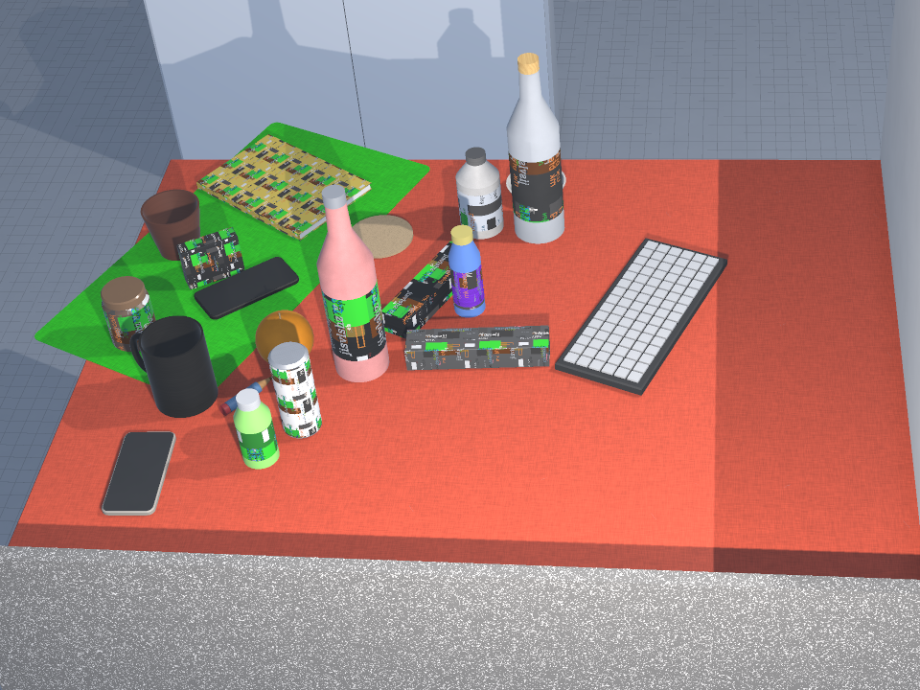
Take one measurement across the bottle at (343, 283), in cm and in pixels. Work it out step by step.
Actual span ≈ 7.4 cm
Edges: (321, 288), (376, 278)
Span in the image = sqrt((376 - 321)^2 + (288 - 278)^2) = 56 px
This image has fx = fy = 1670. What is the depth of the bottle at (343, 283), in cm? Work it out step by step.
Depth = focal length * actual span / span in the image = 1670 * 7.4 / 56 = 220.7 cm
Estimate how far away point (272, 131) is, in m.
2.794
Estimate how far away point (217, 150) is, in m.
3.791
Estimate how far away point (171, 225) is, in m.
2.494
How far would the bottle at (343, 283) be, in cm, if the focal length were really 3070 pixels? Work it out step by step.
Depth = focal length * actual span / span in the image = 3070 * 7.4 / 56 = 405.7 cm
